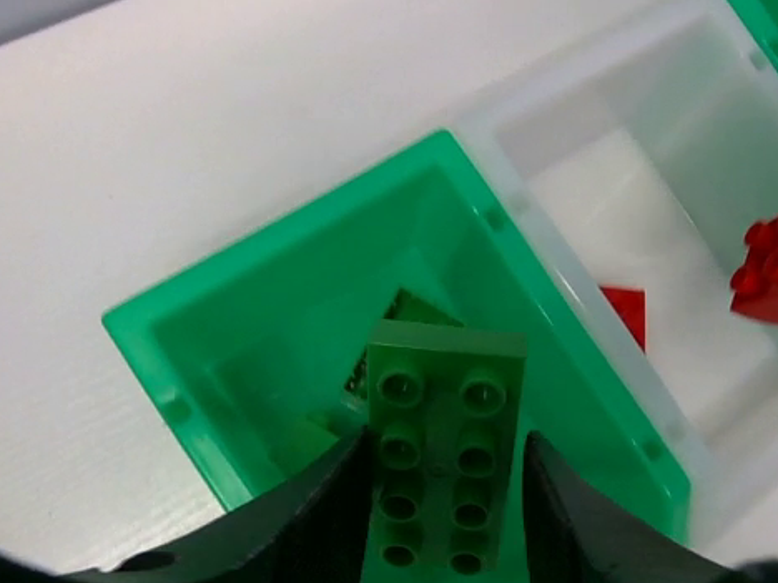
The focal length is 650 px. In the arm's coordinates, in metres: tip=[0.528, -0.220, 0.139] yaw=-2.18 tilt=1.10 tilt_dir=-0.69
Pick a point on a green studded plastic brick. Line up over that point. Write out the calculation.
Green studded plastic brick: pixel (446, 382)
Where the gripper would land: (445, 440)
Gap right in the picture ~ -0.003 m
Gap up in the picture ~ 0.009 m
Picture right, in the arm's axes = (cos(yaw), sin(yaw)) = (cos(-2.18), sin(-2.18)) = (-0.572, -0.820)
Picture up, in the arm's axes = (-sin(yaw), cos(yaw)) = (0.820, -0.572)
Move = gap right * picture right + gap up * picture up = -0.003 * (-0.572, -0.820) + 0.009 * (0.820, -0.572) = (0.009, -0.003) m
Target = tip + move = (0.528, -0.220) + (0.009, -0.003) = (0.537, -0.223) m
Length of the move = sqrt(0.009**2 + (-0.003)**2) = 0.009 m
Lined up to begin with (within 0.02 m)? 0.009 < 0.02, so yes
